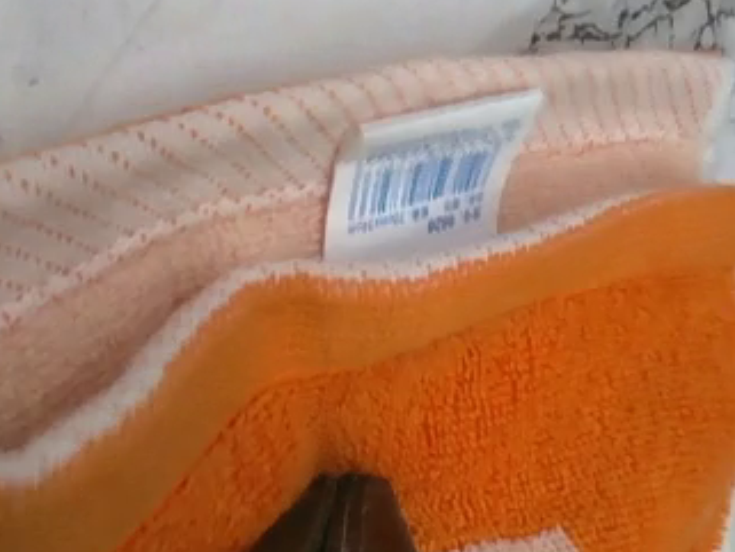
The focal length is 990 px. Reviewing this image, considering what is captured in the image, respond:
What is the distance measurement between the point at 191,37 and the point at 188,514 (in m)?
0.067

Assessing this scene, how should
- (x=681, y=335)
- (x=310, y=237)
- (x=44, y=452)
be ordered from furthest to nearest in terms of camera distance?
(x=681, y=335) → (x=310, y=237) → (x=44, y=452)

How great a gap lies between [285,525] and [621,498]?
63 millimetres

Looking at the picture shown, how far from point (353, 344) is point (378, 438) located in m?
0.015

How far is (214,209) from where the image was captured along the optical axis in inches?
5.04

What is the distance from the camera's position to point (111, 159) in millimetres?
121

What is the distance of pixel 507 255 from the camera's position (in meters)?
0.141

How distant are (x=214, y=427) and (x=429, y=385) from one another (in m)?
0.035

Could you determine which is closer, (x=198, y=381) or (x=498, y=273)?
(x=198, y=381)

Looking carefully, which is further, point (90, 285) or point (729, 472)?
point (729, 472)

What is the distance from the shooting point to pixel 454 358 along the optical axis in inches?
5.62

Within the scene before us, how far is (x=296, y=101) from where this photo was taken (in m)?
0.132

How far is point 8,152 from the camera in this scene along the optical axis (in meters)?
0.127

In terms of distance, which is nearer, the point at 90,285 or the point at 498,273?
the point at 90,285

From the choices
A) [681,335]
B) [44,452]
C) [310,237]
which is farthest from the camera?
[681,335]

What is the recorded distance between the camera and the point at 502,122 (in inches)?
5.86

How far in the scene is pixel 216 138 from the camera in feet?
0.418

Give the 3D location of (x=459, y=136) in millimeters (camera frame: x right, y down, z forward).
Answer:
(13, -20, 145)

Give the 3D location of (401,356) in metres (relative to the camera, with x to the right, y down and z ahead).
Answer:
(0.005, 0.011, 0.138)

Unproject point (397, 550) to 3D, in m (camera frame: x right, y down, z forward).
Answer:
(0.003, 0.031, 0.109)

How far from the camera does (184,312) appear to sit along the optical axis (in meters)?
0.120

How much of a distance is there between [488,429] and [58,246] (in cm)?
6.6
